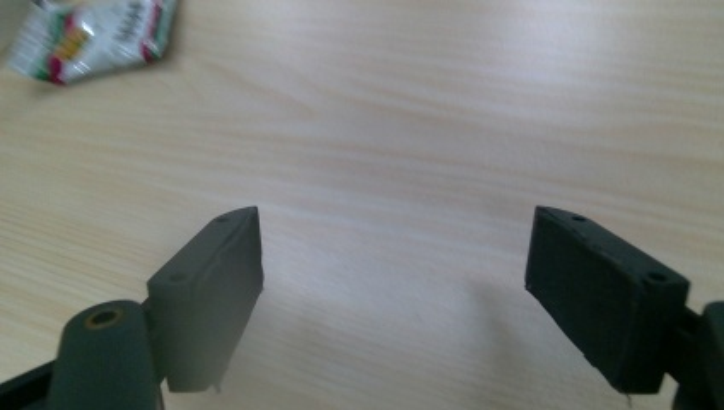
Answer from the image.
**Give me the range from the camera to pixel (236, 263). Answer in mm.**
83 millimetres

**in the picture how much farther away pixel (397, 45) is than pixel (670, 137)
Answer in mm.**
35 millimetres

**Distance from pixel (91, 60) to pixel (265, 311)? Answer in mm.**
162 millimetres

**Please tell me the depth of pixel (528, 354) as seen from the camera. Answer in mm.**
117 millimetres

